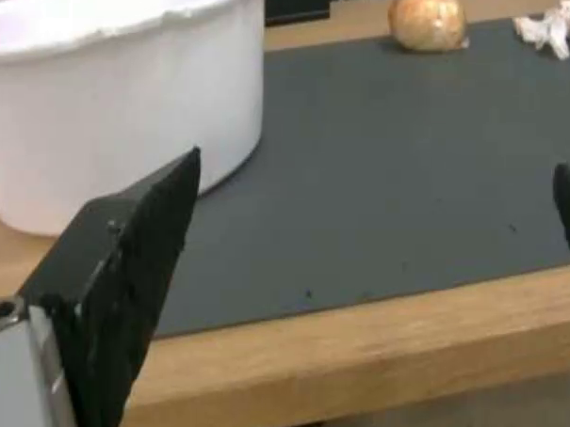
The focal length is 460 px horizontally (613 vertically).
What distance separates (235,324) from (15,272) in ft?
0.467

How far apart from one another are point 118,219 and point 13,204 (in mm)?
226

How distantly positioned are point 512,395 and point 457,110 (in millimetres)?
966

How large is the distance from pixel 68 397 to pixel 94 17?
15.08 inches

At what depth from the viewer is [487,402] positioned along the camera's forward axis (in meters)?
1.105

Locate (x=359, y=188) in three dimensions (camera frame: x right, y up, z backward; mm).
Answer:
(47, 12, -280)

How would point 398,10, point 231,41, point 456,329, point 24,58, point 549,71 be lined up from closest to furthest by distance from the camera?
point 456,329
point 24,58
point 231,41
point 549,71
point 398,10

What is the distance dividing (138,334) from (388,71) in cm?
38.0

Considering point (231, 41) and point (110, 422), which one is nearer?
point (110, 422)

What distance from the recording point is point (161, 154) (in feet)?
0.892

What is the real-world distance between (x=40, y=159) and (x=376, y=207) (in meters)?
0.185

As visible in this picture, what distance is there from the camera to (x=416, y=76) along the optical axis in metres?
0.410

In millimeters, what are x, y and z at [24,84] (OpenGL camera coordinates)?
(-128, 48, -239)

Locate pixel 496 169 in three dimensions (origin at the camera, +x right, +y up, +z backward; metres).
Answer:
(0.130, 0.020, -0.267)

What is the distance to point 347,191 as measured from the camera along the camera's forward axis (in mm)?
279

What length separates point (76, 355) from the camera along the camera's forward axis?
0.082 meters

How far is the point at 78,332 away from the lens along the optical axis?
8.1cm

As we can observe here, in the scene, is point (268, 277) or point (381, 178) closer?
point (268, 277)

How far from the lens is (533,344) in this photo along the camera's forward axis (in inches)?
7.41

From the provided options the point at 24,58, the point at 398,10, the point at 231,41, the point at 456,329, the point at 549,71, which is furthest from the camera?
the point at 398,10

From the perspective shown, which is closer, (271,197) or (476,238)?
(476,238)

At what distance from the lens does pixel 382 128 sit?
1.104ft

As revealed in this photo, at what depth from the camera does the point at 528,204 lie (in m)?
0.236
